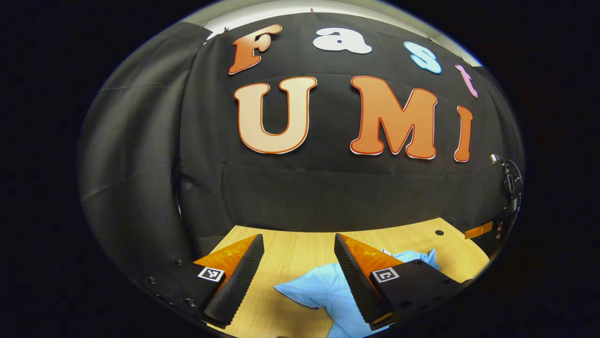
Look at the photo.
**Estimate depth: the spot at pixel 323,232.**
Around 58.3 cm.

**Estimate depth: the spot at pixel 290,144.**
Around 51.1 cm.

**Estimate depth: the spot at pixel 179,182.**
Around 47.8 cm.

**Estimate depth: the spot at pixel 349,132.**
Around 45.7 cm.

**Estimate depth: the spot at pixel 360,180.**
Around 49.3 cm.

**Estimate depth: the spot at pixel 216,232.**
Around 58.0 cm.

